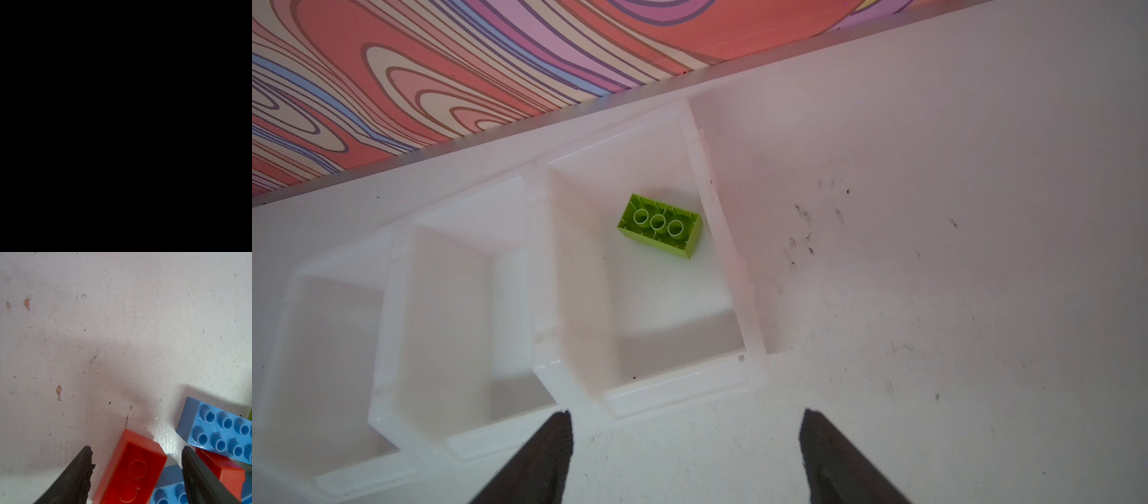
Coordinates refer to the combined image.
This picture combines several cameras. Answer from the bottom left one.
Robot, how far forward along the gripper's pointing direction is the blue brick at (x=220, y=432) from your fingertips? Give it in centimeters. 2.1
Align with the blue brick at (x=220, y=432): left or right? right
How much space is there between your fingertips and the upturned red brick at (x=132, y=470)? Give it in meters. 0.014
